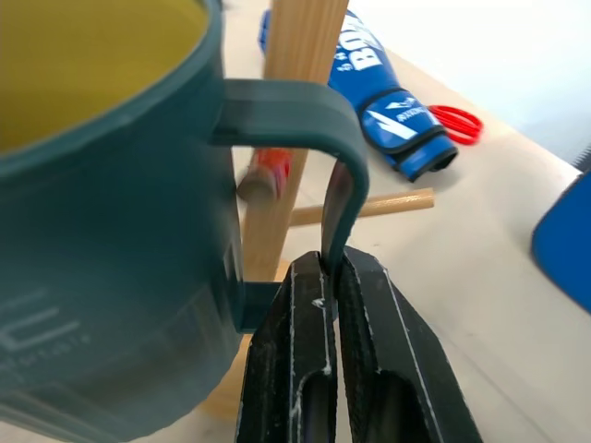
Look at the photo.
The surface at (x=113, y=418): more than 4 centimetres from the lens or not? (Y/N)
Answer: Y
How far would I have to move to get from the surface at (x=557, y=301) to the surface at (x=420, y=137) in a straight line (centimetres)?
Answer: The Euclidean distance from the surface at (x=557, y=301) to the surface at (x=420, y=137) measures 18 centimetres.
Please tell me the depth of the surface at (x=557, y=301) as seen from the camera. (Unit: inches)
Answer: Along the camera's viewing axis, the surface at (x=557, y=301) is 11 inches out.
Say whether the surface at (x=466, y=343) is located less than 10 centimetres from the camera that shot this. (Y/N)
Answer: N
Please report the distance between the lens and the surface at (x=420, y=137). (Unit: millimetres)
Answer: Relative to the camera, the surface at (x=420, y=137) sits at a depth of 344 millimetres.
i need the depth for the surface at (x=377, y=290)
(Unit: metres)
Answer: In this image, the depth of the surface at (x=377, y=290) is roughly 0.07 metres.
